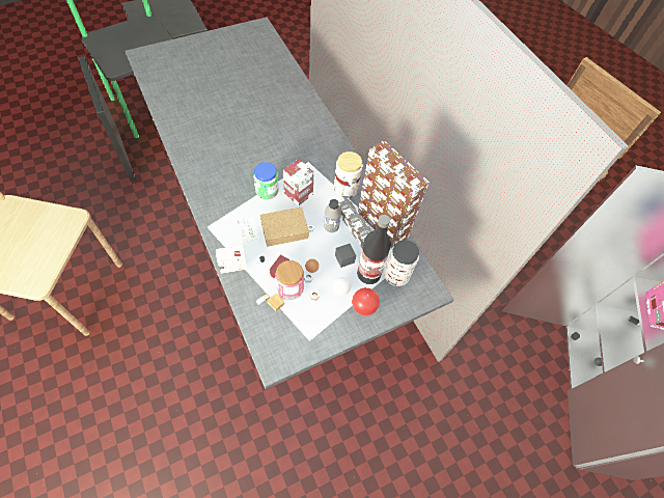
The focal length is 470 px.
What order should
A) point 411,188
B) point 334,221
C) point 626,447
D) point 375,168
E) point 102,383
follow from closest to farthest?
point 411,188
point 375,168
point 334,221
point 626,447
point 102,383

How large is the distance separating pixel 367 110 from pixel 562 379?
1585mm

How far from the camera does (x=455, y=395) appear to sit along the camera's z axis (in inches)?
87.29

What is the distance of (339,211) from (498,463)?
1.421m

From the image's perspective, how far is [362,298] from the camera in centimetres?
134.1

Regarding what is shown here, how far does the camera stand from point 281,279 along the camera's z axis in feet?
4.316

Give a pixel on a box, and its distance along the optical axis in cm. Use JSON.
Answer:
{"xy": [284, 226], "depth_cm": 148.5}

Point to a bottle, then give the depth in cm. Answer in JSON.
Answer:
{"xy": [332, 216], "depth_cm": 145.4}

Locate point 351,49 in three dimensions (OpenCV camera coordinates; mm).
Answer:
(79, -824, 1945)

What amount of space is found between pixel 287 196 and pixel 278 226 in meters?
0.154

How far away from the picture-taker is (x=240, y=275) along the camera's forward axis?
143.7 cm

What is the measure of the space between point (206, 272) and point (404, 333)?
1.062m

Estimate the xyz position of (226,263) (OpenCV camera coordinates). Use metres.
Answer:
(-0.310, 0.041, 1.389)

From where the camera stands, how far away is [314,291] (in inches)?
55.49

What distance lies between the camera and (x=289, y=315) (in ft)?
4.525

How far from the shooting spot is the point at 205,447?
203.9cm

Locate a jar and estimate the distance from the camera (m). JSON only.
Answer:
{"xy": [266, 181], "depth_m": 1.497}

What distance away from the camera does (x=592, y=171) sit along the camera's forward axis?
107.8cm

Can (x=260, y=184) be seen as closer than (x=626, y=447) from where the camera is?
Yes

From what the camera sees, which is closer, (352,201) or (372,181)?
(372,181)
